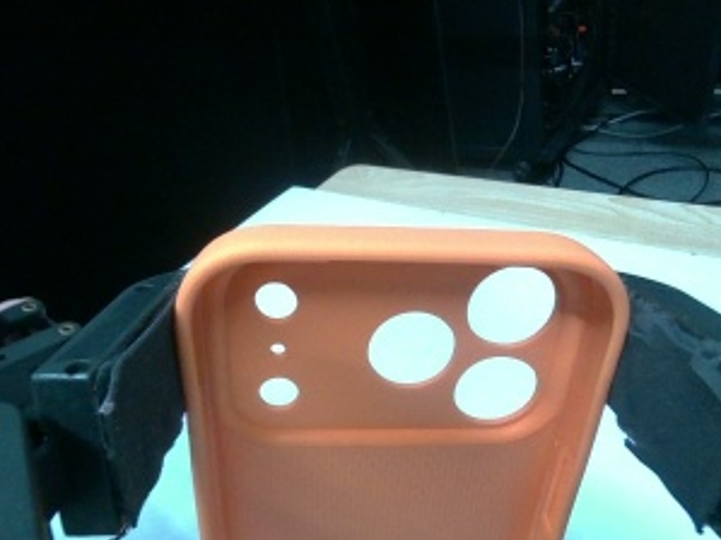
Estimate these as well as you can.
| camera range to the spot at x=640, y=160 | 1660 millimetres. |
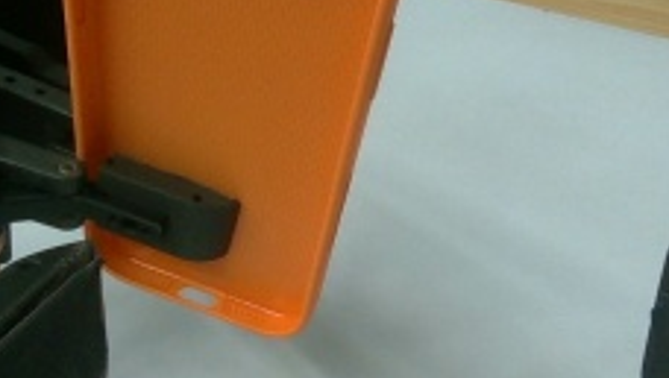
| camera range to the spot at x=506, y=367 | 250 millimetres. |
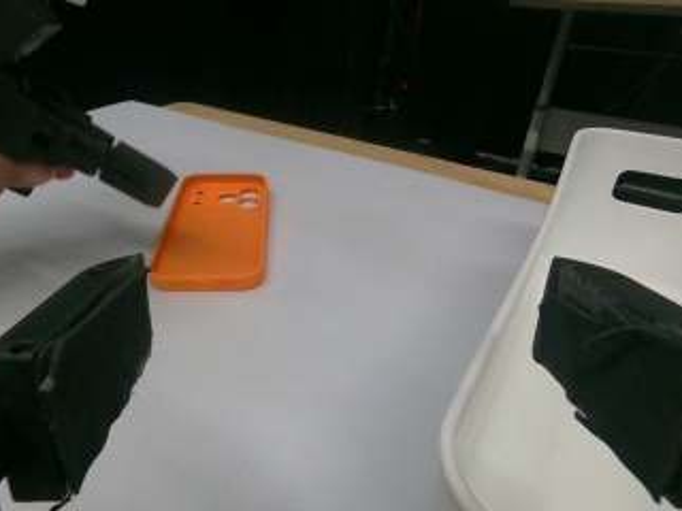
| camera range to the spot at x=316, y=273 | 311 millimetres. |
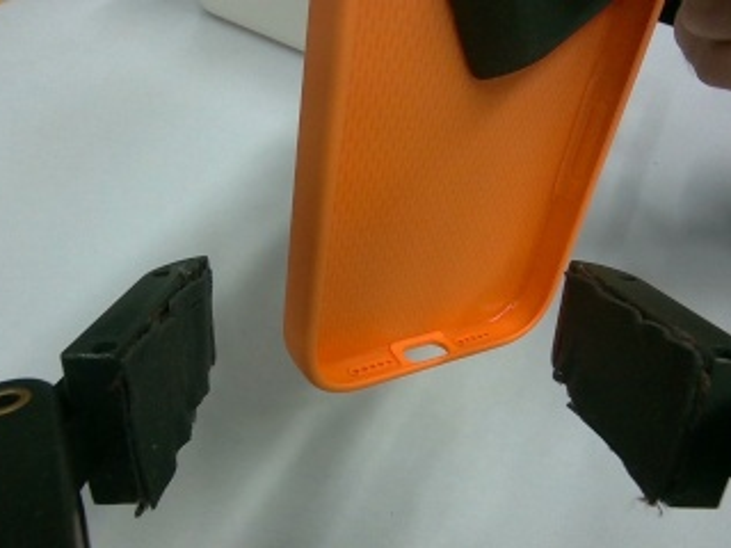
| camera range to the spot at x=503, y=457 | 195 millimetres. |
